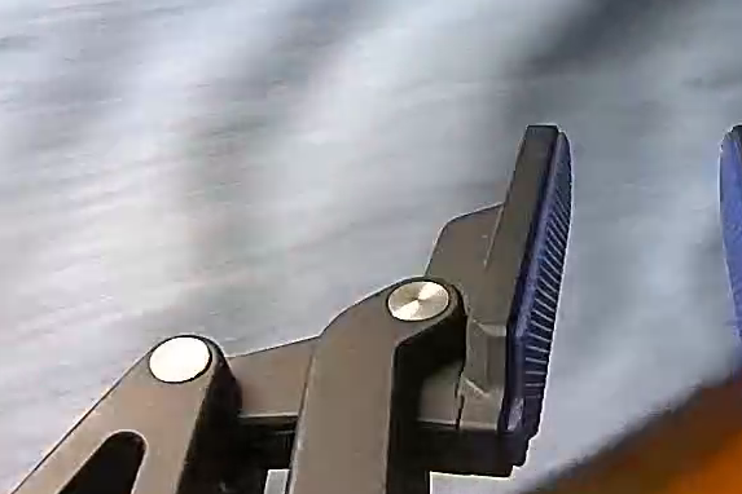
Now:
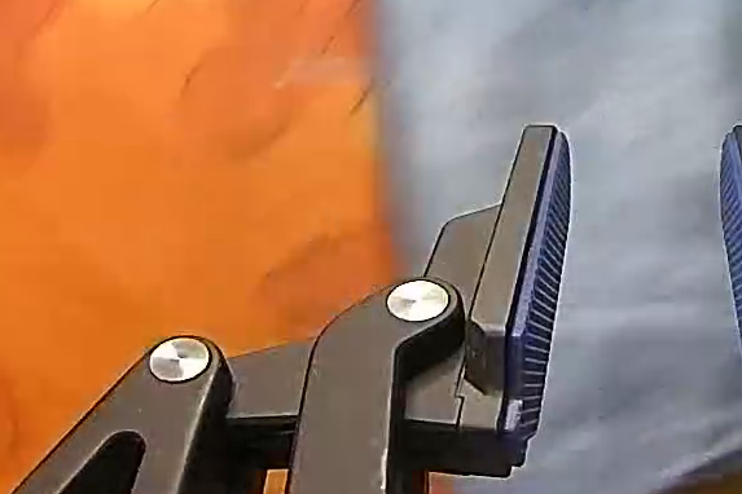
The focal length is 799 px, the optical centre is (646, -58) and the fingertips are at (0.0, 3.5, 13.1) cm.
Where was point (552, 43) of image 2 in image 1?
[12, 195]
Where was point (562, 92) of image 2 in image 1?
[19, 246]
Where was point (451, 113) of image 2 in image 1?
out of view
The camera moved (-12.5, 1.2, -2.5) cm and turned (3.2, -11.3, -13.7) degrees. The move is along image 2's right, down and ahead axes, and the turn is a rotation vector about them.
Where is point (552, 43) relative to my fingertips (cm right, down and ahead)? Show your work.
Match in image 1: (12, 195)
Lens distortion: too large to triangulate
Depth by eye ~ 22.6 cm
Right of the camera = (x - centre x) * depth / focal length = (552 - 646) * 22.6 / 799 = -2.7 cm
Down from the camera = (y - centre y) * depth / focal length = (43 - (-58)) * 22.6 / 799 = 2.9 cm
Offset = (right, down, depth) - fingertips = (-2.7, 2.9, 22.6) - (0.0, 3.5, 13.1) = (-2.7, -0.6, 9.5) cm
Is that point where the fingertips would close? no
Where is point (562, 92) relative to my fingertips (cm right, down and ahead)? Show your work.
Match in image 1: (19, 246)
Lens distortion: too large to triangulate
Depth by eye ~ 21.6 cm
Right of the camera = (x - centre x) * depth / focal length = (562 - 646) * 21.6 / 799 = -2.3 cm
Down from the camera = (y - centre y) * depth / focal length = (92 - (-58)) * 21.6 / 799 = 4.1 cm
Offset = (right, down, depth) - fingertips = (-2.3, 4.1, 21.6) - (0.0, 3.5, 13.1) = (-2.3, 0.6, 8.5) cm
Is that point where the fingertips would close? no
